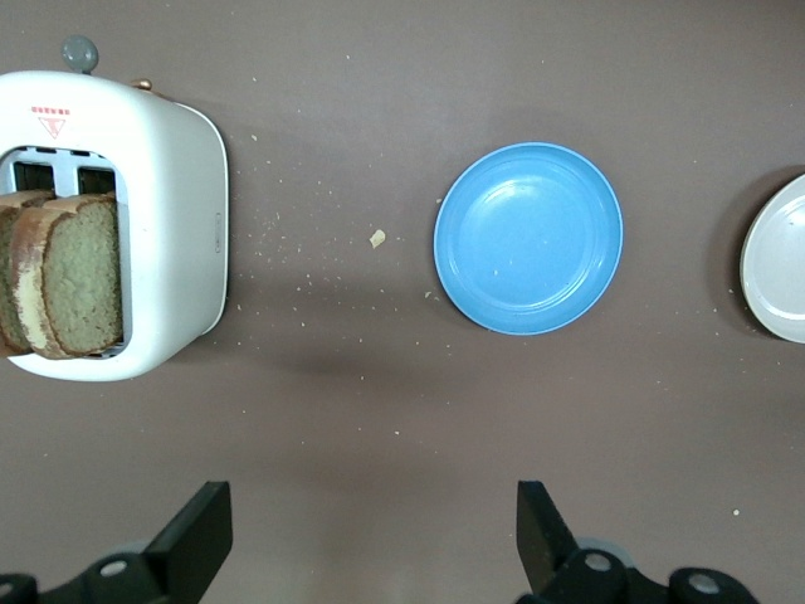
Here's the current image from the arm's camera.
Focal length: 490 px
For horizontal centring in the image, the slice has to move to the right.
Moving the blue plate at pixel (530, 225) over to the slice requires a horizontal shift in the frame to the left.
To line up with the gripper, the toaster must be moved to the right in this image.
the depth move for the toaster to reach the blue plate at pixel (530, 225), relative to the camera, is farther
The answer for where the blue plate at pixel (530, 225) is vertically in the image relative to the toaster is down.
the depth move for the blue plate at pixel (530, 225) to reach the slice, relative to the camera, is closer
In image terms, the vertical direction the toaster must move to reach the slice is down.
